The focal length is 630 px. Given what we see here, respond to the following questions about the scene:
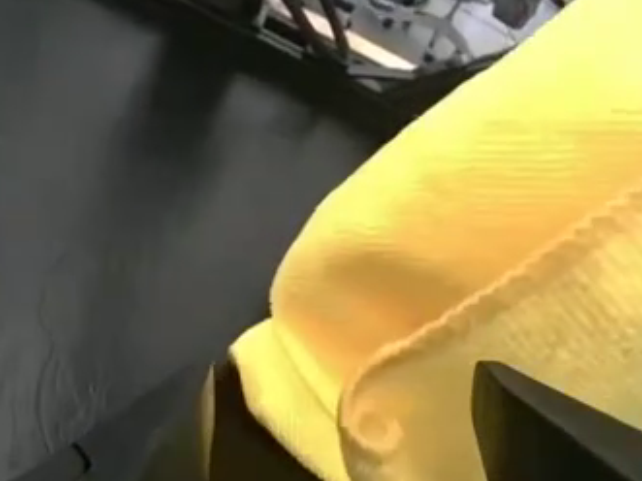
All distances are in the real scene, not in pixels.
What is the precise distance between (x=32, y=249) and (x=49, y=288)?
0.063 ft

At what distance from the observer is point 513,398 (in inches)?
3.56

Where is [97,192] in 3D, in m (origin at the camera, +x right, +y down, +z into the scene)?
(-0.092, -0.019, 0.256)

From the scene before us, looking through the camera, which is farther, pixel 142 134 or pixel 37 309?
pixel 142 134

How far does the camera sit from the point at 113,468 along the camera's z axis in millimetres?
65

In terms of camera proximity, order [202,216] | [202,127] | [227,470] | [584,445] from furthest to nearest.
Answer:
1. [202,127]
2. [202,216]
3. [227,470]
4. [584,445]

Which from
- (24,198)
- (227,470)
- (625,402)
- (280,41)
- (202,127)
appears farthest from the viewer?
(280,41)

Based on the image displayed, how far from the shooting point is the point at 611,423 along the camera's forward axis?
0.081 m

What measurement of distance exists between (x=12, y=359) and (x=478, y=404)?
0.140m

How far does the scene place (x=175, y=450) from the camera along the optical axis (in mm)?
78

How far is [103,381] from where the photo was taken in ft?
0.624

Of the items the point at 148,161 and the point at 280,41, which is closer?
the point at 148,161

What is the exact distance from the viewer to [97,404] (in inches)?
7.22

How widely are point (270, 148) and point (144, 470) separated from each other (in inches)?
11.62

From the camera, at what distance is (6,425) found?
16.5cm

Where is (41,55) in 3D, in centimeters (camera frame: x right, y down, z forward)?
(-13.9, -9.2, 31.1)

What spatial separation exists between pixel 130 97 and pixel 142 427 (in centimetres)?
27.4

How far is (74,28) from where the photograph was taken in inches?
13.62

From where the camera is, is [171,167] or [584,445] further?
[171,167]

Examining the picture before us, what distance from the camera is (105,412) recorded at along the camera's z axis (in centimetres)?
18.3

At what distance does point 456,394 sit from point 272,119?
0.856ft

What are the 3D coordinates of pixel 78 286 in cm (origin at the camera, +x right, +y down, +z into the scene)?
(-8.5, 1.6, 21.4)

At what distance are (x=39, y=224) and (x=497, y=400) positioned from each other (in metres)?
0.188
